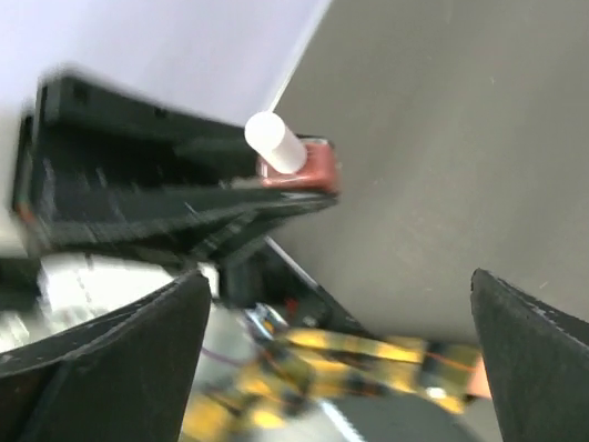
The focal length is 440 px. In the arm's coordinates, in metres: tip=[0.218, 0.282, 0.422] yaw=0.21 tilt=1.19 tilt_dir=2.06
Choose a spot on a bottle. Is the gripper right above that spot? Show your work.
Bottle: at (293, 162)
Where the gripper would land: (553, 306)
Gap right in the picture ≈ -0.035 m
Gap up in the picture ≈ 0.052 m
Picture right, in the arm's axes = (cos(yaw), sin(yaw)) = (cos(0.21), sin(0.21)) = (0.978, 0.208)
Picture up, in the arm's axes = (-sin(yaw), cos(yaw)) = (-0.208, 0.978)
Move = gap right × picture right + gap up × picture up = -0.035 × (0.978, 0.208) + 0.052 × (-0.208, 0.978) = (-0.045, 0.044) m
Goal = tip + move = (0.218, 0.282) + (-0.045, 0.044) = (0.173, 0.326) m
Distance to move = √((-0.045)² + 0.044²) = 0.063 m
Lined up (within 0.02 m)? 0.063 ≥ 0.02, so no
